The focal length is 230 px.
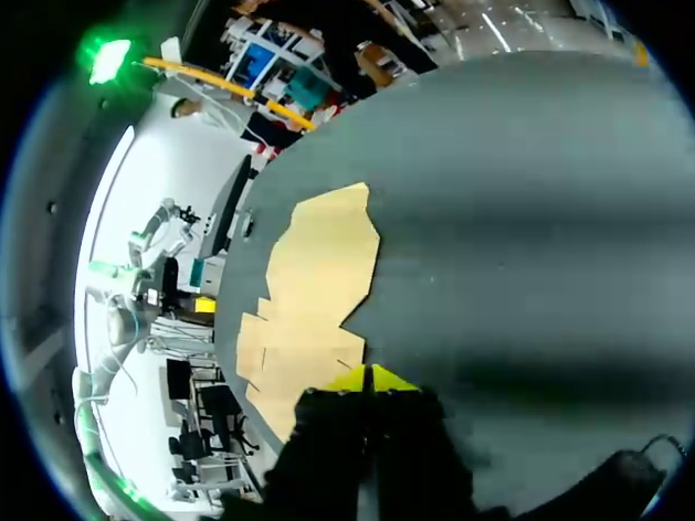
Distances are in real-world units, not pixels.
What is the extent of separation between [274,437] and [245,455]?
283.3 centimetres

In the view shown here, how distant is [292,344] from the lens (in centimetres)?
31.8

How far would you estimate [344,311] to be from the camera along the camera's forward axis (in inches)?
10.00

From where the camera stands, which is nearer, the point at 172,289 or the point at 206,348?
the point at 172,289

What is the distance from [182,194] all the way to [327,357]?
133.03 inches

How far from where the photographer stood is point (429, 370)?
165 millimetres

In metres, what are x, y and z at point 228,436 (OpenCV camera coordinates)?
(-1.417, 1.938, 1.793)

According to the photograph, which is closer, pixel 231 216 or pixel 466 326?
pixel 466 326

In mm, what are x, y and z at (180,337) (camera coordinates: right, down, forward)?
(-1489, 632, 1569)

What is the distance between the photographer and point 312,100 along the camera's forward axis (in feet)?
7.22

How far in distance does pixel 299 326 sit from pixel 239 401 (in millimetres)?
351

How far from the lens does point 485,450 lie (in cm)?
10.5

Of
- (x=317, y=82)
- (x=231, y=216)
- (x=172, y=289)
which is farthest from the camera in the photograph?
(x=317, y=82)

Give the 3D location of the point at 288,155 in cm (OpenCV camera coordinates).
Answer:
(-16.8, -29.9, 59.3)

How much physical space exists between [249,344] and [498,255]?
44.3 cm

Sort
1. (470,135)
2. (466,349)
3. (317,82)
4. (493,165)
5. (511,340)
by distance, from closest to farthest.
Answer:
(511,340) → (466,349) → (493,165) → (470,135) → (317,82)

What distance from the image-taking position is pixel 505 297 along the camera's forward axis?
13.8 centimetres

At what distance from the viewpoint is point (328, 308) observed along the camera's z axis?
0.28 m

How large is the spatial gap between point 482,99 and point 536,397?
0.30 metres

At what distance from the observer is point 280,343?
0.34 m

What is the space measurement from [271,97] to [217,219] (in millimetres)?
2248

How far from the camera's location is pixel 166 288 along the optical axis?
13.91 inches

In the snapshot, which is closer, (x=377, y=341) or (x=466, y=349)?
(x=466, y=349)
